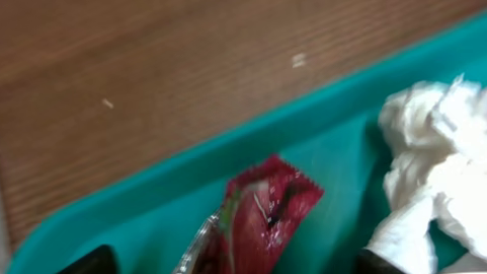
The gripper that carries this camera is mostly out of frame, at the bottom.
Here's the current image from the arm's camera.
- Sideways, where's the teal tray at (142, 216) compared to the fingertips?
1: 42 millimeters left
2: 42 millimeters right
- 1
- Sideways, where's the white tissue compared to the fingertips?
1: 77 millimeters left
2: 77 millimeters right
- 2
- In the image, to point at the white tissue, up or down for the end effector?
1: down
2: up
- 2
- How far does the arm still need to advance before the fingertips are even with the teal tray?
1: 7 millimeters
2: 50 millimeters
3: 13 millimeters
4: 25 millimeters
- 2
